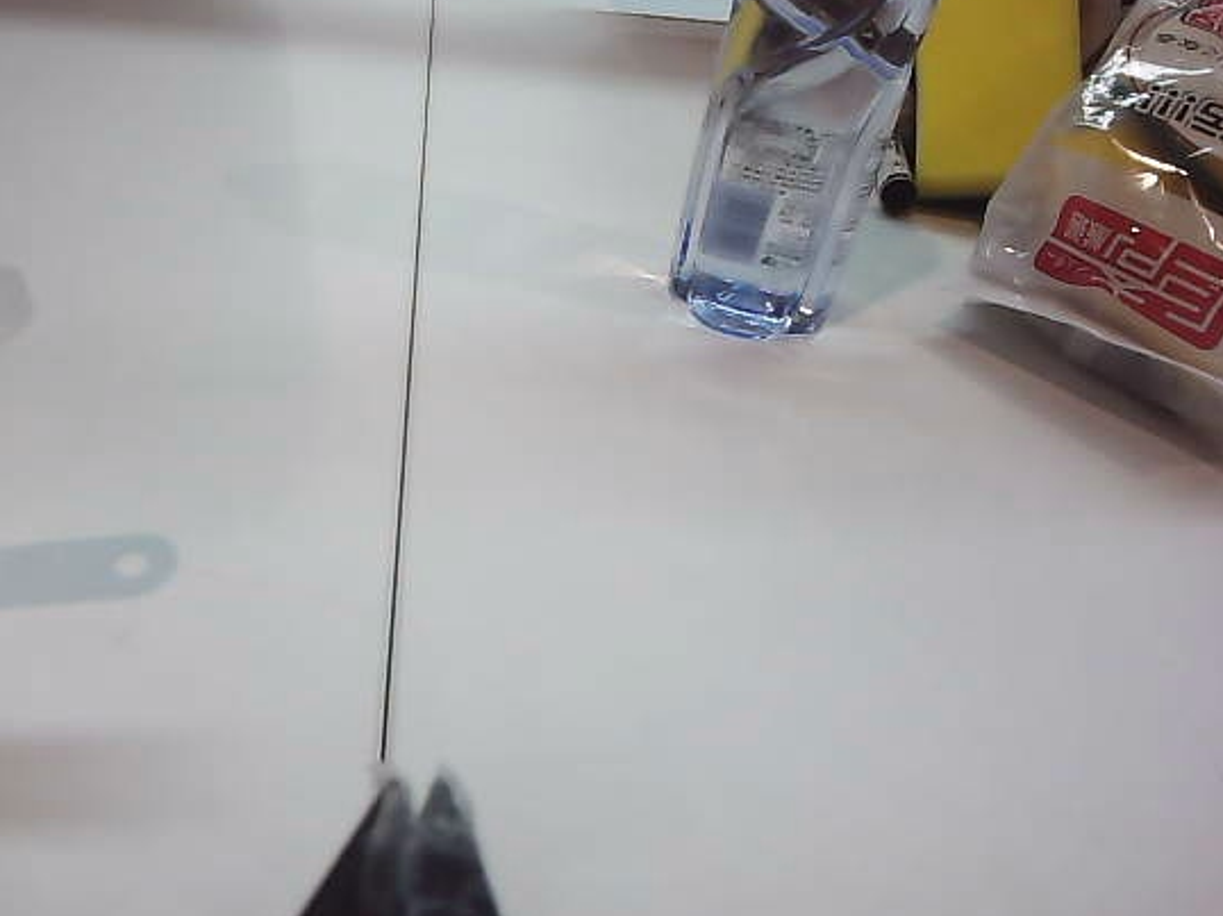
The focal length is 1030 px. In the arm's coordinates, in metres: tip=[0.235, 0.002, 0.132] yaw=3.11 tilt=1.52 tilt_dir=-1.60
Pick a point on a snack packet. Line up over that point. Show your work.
Snack packet: at (1142, 196)
Going straight down, the gripper lands: below the picture
Error right in the picture ≈ 0.215 m
Error up in the picture ≈ 0.269 m
Picture right, in the arm's axes = (cos(yaw), sin(yaw)) = (cos(3.11), sin(3.11)) = (-1.000, 0.032)
Picture up, in the arm's axes = (-sin(yaw), cos(yaw)) = (-0.032, -1.000)
Move = error right × picture right + error up × picture up = 0.215 × (-1.000, 0.032) + 0.269 × (-0.032, -1.000) = (-0.224, -0.262) m
Target = tip + move = (0.235, 0.002) + (-0.224, -0.262) = (0.011, -0.260) m
Length of the move = √((-0.224)² + (-0.262)²) = 0.345 m
Lined up before moving (within 0.02 m)? 0.345 ≥ 0.02, so no
